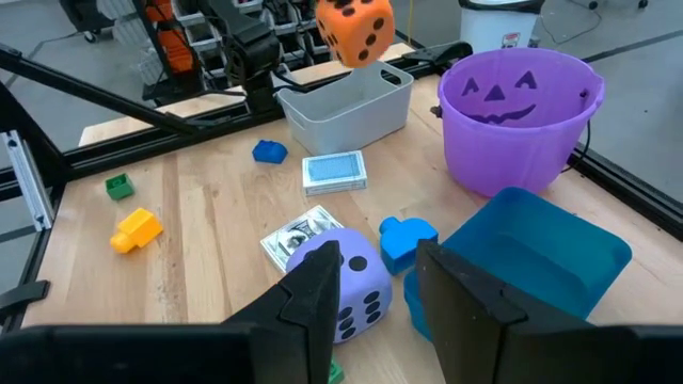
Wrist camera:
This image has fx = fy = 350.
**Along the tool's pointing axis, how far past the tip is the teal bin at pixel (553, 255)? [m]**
0.233 m

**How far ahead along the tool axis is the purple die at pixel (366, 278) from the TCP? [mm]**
161 mm

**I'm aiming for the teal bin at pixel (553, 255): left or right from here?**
Right

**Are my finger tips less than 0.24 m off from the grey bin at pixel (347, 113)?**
No

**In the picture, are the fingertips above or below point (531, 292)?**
Above

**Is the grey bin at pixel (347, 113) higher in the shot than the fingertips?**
Yes

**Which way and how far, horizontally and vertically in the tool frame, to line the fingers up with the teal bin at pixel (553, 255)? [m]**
0.220 m to the right, 0.140 m down

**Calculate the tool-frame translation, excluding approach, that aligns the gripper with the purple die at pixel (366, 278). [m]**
0.010 m to the right, 0.120 m down

